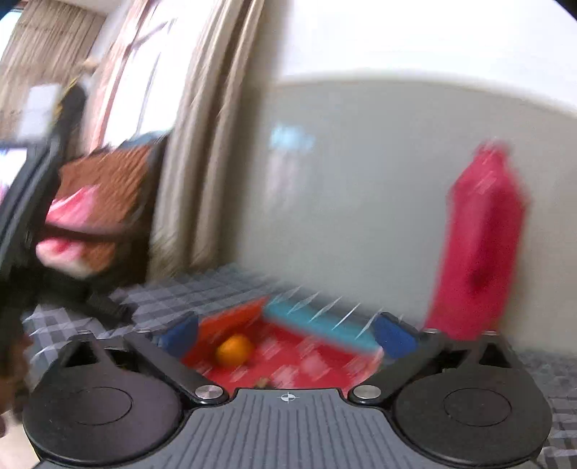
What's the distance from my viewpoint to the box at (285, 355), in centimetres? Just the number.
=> 32.0
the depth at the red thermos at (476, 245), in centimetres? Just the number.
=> 31.2
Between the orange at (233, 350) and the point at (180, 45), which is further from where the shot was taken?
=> point at (180, 45)
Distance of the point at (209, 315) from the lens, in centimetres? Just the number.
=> 40.4
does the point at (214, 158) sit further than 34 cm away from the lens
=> Yes
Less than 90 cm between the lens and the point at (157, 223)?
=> Yes
